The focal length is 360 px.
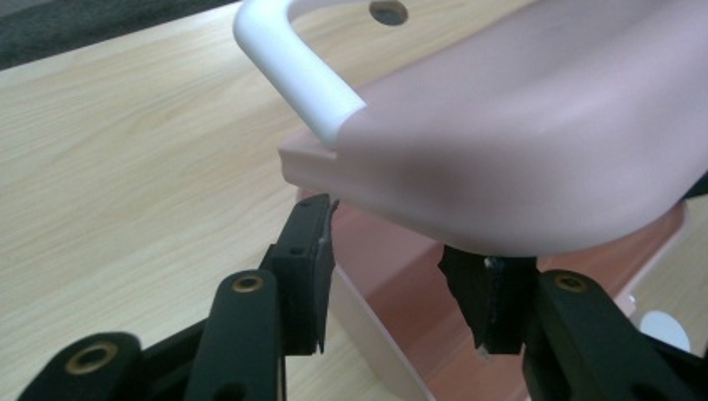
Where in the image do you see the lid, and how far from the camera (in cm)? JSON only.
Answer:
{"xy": [518, 142], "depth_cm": 6.5}

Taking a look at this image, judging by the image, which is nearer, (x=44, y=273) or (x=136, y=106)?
(x=44, y=273)

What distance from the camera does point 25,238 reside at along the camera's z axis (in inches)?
10.97

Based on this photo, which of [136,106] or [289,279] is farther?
[136,106]

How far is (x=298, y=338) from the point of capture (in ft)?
0.257

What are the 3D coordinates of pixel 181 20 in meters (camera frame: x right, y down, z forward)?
(-0.186, -0.194, 0.387)

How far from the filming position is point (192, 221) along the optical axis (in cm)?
30.5

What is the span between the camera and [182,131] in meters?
0.337

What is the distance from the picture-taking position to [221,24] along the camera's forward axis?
393 mm

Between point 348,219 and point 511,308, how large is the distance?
9.92 inches

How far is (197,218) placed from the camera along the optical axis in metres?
0.307

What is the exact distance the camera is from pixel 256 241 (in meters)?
0.308

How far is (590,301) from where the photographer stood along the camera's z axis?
6.4cm

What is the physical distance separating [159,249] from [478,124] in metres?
0.295

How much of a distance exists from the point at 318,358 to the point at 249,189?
0.154 meters

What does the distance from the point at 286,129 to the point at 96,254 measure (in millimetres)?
191

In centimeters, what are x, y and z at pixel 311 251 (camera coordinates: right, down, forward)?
(-0.9, 1.1, 7.8)
